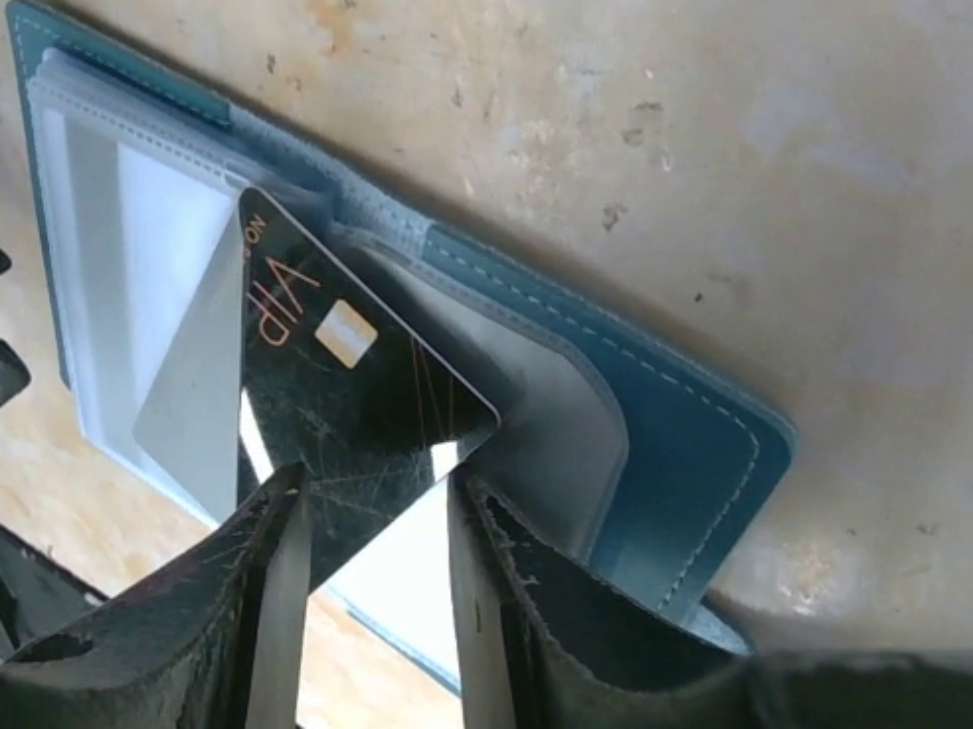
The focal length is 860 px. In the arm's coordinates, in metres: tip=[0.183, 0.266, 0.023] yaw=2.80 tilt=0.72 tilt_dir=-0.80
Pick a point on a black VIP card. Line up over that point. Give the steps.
Black VIP card: pixel (353, 398)
Going straight down, the gripper lands at: (381, 477)
Offset right in the image ≈ -0.005 m
Offset up in the image ≈ 0.015 m
Image right, in the arm's axes = (cos(yaw), sin(yaw)) = (cos(2.80), sin(2.80)) = (-0.942, 0.335)
Image up, in the arm's axes = (-sin(yaw), cos(yaw)) = (-0.335, -0.942)
Move = offset right × image right + offset up × image up = -0.005 × (-0.942, 0.335) + 0.015 × (-0.335, -0.942) = (0.000, -0.016) m
New position = tip + move = (0.183, 0.266) + (0.000, -0.016) = (0.183, 0.250) m
Distance to move = √(0.000² + (-0.016)²) = 0.016 m
Lined up already (within 0.02 m)? 0.016 < 0.02, so yes
